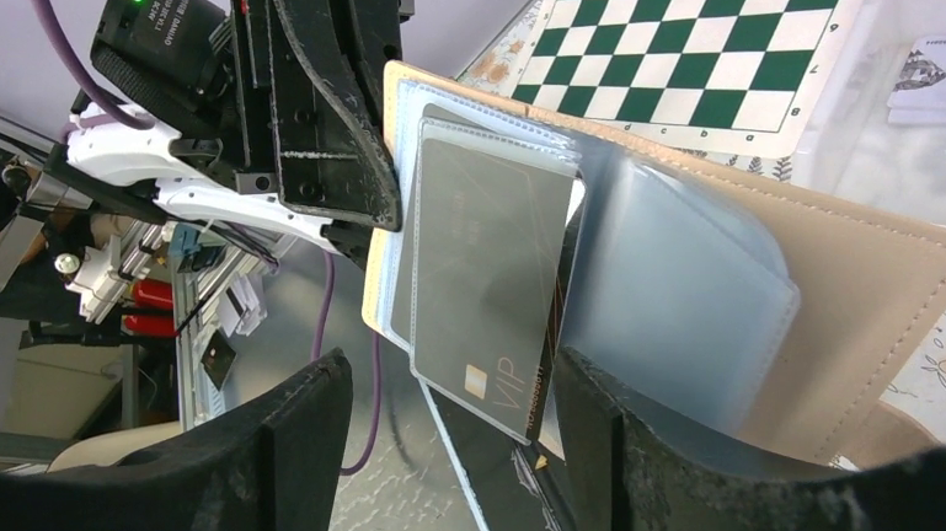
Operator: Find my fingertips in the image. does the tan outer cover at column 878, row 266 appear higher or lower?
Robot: In the image, the tan outer cover at column 878, row 266 appears higher than the fingertips.
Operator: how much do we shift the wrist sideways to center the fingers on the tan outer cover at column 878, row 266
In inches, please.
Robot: The lateral shift required before the jaws line up with the tan outer cover at column 878, row 266 is 3.4 in right.
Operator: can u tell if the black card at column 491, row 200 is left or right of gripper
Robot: Horizontally, the black card at column 491, row 200 is offset from the gripper to the right.
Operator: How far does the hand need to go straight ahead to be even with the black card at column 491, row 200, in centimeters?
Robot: In the pointing direction, the distance still to close between the jaws and the black card at column 491, row 200 is 3.0 cm.
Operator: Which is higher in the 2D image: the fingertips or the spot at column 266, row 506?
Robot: The fingertips are higher in the 2D image.
